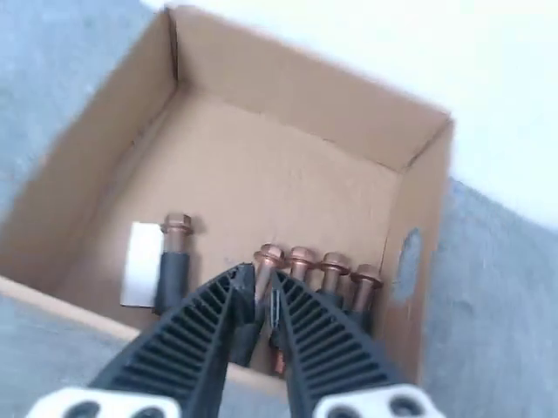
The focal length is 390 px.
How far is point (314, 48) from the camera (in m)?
0.30
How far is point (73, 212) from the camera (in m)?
0.22
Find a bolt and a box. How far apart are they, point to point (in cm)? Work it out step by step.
Bolt: at (177, 225), depth ≈ 24.7 cm
Box: at (220, 124), depth ≈ 29.1 cm
Difference in the image plane ≈ 7.6 cm
Depth difference = 29.1 − 24.7 = 4.4 cm
Distance = √(difference in the image plane² + depth difference²) = √(7.6² + 4.4²) = 8.8 cm
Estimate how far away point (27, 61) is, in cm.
28.3
